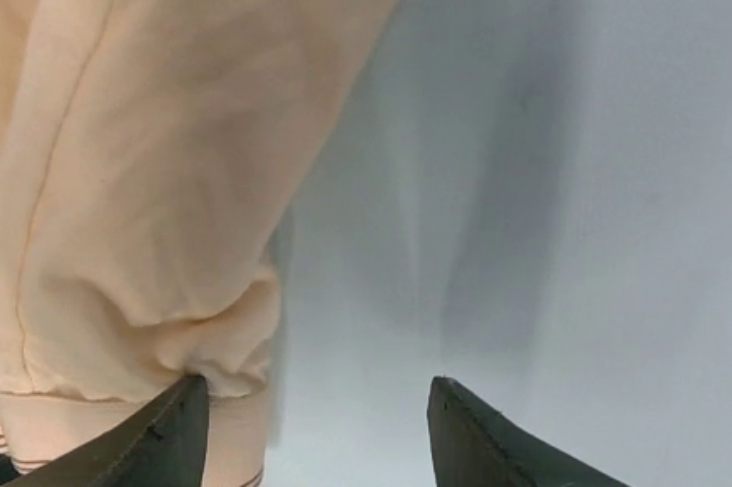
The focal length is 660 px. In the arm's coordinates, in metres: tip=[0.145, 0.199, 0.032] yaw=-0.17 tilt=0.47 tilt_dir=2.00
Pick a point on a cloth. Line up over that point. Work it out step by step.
Cloth: pixel (103, 91)
Spot straight below the gripper: (341, 345)
Error right in the picture ≈ -0.040 m
Error up in the picture ≈ 0.064 m
Picture right, in the arm's axes = (cos(yaw), sin(yaw)) = (cos(-0.17), sin(-0.17)) = (0.986, -0.169)
Picture up, in the arm's axes = (-sin(yaw), cos(yaw)) = (0.169, 0.986)
Move = error right × picture right + error up × picture up = -0.040 × (0.986, -0.169) + 0.064 × (0.169, 0.986) = (-0.029, 0.070) m
New position = tip + move = (0.145, 0.199) + (-0.029, 0.070) = (0.116, 0.269) m
Distance to move = √((-0.029)² + 0.070²) = 0.076 m
Lined up to begin with (within 0.02 m)? 0.076 ≥ 0.02, so no
